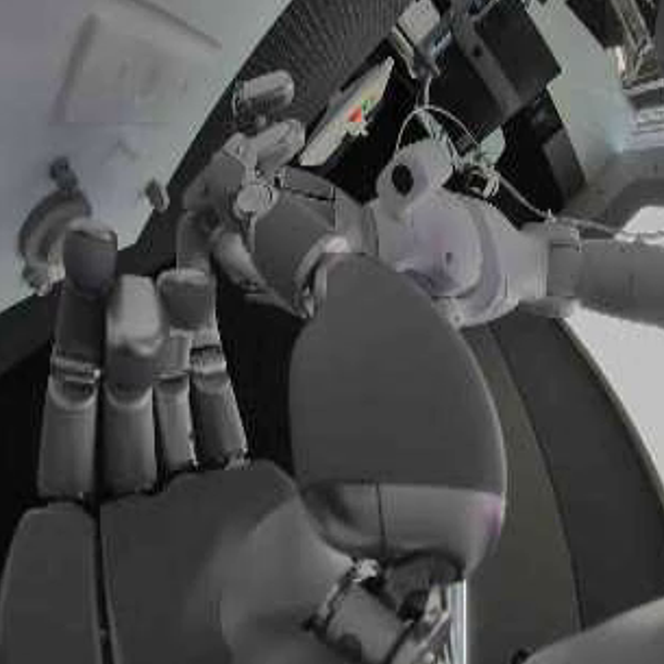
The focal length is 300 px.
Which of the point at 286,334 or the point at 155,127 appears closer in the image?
the point at 155,127

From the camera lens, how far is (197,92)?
0.187m

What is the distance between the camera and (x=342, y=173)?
2277 millimetres

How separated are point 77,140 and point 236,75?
157 mm

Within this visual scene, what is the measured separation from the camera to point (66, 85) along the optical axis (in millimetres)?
82

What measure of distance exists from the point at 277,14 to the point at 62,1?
189mm

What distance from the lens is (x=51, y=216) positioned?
123 millimetres

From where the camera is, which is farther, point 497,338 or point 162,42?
point 497,338

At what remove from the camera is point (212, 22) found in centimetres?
13.8

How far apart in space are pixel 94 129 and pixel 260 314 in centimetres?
107.5

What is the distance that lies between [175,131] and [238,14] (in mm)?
102

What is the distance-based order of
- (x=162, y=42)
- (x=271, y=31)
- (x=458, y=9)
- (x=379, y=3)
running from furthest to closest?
(x=458, y=9)
(x=379, y=3)
(x=271, y=31)
(x=162, y=42)

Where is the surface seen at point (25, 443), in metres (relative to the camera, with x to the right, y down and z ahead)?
(-0.629, 0.221, 0.379)

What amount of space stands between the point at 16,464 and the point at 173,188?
59.7 cm

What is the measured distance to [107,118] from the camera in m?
0.120

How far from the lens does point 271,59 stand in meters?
0.246

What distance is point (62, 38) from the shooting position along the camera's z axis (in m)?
0.062

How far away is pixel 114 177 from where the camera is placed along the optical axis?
0.579 ft

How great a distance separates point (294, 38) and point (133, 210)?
0.229 meters

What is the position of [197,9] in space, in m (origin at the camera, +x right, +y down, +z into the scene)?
(-0.069, -0.154, 0.118)

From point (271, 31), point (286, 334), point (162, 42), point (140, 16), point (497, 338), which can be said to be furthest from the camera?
point (497, 338)

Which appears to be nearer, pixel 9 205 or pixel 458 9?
pixel 9 205

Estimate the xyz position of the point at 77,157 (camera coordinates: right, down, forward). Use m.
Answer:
(-0.158, -0.090, 0.124)
